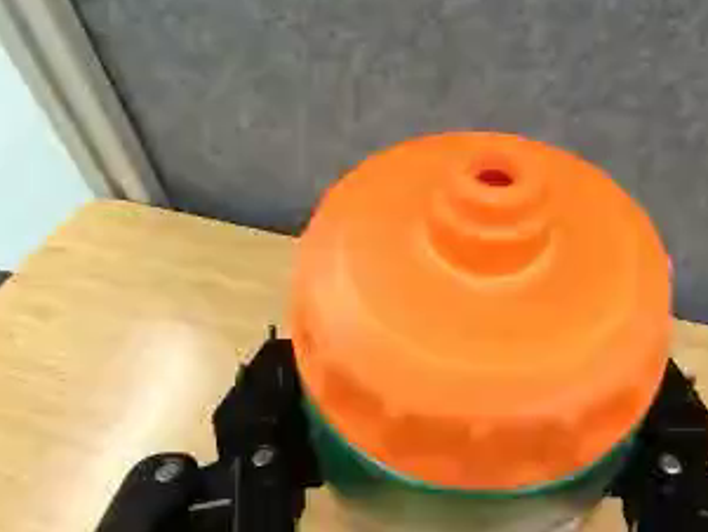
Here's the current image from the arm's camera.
depth from camera for pixel 488,220 -> The camera is 83 millimeters from pixel 488,220.
depth from camera for pixel 22,208 -> The camera is 1504 millimeters from pixel 22,208.
depth from camera for pixel 370,253 -> The camera is 94 millimeters from pixel 370,253.
depth from camera for pixel 55,295 -> The camera is 375 millimeters from pixel 55,295.
